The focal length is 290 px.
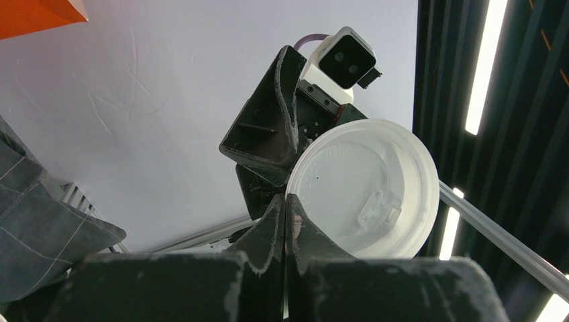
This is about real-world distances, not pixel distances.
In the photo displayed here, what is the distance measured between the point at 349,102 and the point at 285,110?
10.0 cm

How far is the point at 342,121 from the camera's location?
0.878 feet

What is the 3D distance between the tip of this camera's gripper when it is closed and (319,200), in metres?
0.019

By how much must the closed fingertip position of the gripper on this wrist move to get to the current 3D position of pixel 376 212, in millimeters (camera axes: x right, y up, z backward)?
(52, -10, -18)

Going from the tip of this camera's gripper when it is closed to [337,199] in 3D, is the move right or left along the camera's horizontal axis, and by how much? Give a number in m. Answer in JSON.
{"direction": "right", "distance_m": 0.029}

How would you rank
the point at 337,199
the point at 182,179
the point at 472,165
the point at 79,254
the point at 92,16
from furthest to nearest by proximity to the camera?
1. the point at 472,165
2. the point at 182,179
3. the point at 92,16
4. the point at 79,254
5. the point at 337,199

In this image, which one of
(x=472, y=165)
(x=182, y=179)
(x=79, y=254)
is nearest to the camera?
(x=79, y=254)

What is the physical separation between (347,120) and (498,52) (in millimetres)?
1709

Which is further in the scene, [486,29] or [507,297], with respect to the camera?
[507,297]

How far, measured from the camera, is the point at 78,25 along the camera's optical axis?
536mm

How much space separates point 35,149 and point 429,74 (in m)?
2.214

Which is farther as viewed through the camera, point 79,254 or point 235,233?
point 235,233

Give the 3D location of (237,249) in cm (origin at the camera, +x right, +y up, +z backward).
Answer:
(-1.4, -2.4, -7.9)

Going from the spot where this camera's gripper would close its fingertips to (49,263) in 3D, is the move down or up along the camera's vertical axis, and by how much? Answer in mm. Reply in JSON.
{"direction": "down", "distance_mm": 137}

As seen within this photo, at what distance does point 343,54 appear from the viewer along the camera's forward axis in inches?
10.45

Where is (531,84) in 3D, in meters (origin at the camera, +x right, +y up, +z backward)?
(1.182, 0.381, -1.403)

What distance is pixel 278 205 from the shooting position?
0.405ft

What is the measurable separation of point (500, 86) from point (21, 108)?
1.975 metres

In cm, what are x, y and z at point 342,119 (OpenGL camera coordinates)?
(4.9, 4.0, -26.8)

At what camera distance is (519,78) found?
1.452m

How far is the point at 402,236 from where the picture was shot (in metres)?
0.173

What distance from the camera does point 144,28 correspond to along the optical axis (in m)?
0.571

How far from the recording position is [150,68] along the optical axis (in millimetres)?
610

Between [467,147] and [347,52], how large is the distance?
2.009 m

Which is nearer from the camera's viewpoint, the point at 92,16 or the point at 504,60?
the point at 92,16

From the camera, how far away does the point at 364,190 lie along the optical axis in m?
0.163

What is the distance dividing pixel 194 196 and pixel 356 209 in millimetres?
710
